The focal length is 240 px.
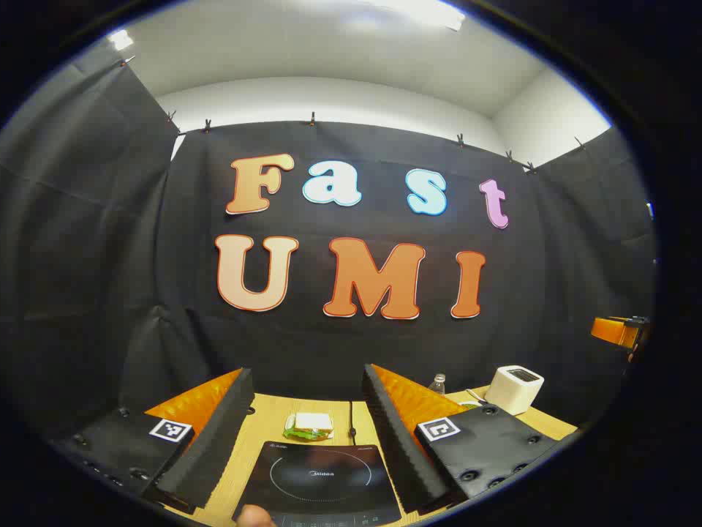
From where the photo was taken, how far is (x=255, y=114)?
0.766m

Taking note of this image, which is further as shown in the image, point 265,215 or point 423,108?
point 423,108

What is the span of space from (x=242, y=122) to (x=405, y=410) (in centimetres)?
111.4

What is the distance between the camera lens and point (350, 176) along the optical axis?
80.1cm

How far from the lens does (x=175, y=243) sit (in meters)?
0.653

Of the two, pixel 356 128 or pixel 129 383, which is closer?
pixel 129 383

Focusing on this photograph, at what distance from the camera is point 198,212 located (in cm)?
69.0

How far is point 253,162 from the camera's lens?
2.412ft

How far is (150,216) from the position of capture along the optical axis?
1.918 ft

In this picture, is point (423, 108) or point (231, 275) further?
point (423, 108)

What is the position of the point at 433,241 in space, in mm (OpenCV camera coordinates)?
(298, -89, 803)

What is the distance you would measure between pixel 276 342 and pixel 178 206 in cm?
67.2

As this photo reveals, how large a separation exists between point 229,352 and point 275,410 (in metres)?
0.287

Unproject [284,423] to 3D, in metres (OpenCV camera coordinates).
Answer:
(-0.167, 0.547, 0.527)

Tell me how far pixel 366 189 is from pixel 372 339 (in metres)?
0.593

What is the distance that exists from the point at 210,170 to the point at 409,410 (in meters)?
0.954

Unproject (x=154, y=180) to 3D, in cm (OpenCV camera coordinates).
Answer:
(-70.4, -36.5, 58.5)

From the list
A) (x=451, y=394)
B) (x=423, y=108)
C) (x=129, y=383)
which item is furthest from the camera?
(x=423, y=108)

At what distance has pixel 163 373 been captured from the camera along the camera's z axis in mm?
561

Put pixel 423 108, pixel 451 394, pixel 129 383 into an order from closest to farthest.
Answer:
pixel 129 383
pixel 451 394
pixel 423 108

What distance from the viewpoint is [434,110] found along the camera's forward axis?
0.989 m

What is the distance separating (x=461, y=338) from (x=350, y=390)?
45.6 centimetres

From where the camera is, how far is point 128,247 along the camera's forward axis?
19.19 inches
